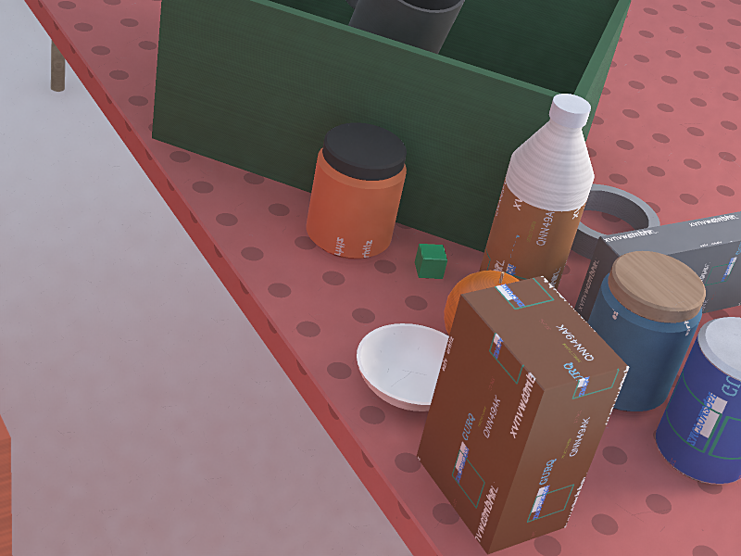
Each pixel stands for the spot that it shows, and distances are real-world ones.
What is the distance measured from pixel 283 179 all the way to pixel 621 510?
45.0cm

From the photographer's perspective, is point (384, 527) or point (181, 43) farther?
point (384, 527)

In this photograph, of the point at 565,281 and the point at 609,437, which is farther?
the point at 565,281

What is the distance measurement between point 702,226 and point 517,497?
1.206 feet

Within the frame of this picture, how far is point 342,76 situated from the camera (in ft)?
3.535

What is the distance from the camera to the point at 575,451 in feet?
2.685

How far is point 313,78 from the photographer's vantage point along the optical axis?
1088 millimetres

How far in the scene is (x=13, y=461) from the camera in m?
1.730

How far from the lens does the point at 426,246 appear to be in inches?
42.56

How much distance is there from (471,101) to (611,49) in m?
0.207

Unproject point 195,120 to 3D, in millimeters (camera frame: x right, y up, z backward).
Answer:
(-162, 146, -1155)

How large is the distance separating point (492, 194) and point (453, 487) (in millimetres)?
316

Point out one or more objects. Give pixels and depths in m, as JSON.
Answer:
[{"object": "jar", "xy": [357, 190], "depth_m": 1.035}]

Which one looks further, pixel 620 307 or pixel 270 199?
pixel 270 199

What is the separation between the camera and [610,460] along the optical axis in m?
0.941

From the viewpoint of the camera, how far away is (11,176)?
2.254 meters

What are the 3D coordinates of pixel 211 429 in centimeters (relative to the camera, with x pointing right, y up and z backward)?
(-23.6, -22.5, -184.1)

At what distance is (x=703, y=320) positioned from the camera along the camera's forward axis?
110.3cm
